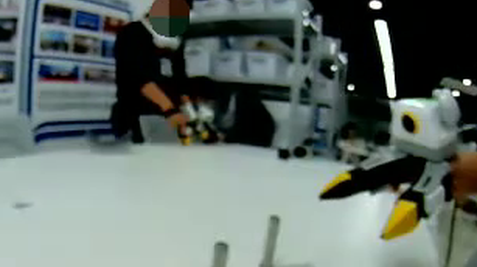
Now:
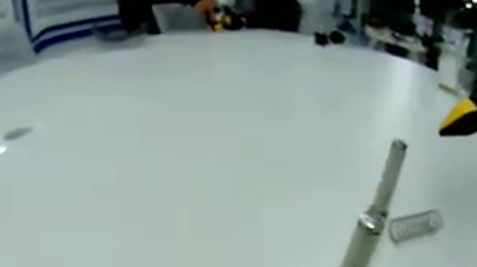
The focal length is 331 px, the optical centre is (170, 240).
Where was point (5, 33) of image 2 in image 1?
[9, 119]
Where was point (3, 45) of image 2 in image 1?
[8, 131]
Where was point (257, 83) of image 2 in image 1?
[209, 189]
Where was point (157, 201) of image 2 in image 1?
[115, 253]
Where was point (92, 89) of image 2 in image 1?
[80, 183]
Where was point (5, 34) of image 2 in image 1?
[9, 121]
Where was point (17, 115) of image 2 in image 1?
[23, 191]
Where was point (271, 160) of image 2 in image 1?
[197, 238]
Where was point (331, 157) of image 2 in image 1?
[245, 238]
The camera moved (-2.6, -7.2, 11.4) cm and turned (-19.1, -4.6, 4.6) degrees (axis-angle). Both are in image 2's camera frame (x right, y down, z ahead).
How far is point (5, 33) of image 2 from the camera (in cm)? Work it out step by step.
Match in image 1: (9, 119)
Lens distortion: too large to triangulate
Estimated depth ≈ 76.5 cm
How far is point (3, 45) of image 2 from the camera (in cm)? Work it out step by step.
Match in image 1: (8, 131)
Lens distortion: too large to triangulate
Estimated depth ≈ 77.7 cm
